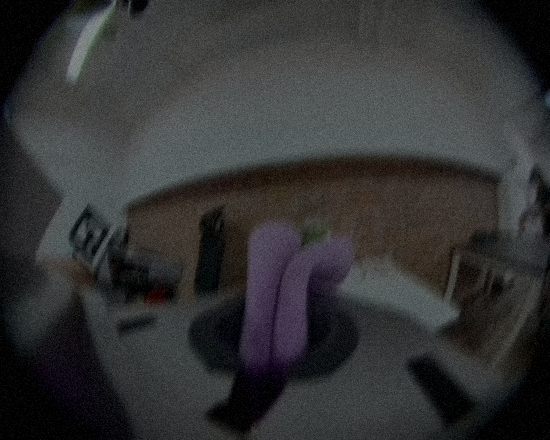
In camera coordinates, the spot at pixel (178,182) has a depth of 0.949m.
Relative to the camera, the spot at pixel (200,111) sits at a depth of 0.848m.
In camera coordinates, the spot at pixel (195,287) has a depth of 0.824m.
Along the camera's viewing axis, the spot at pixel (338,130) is 0.648m out.
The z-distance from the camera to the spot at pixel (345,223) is 0.776m.
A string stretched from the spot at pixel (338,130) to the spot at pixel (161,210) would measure 1.857m.
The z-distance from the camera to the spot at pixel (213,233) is 0.658m.
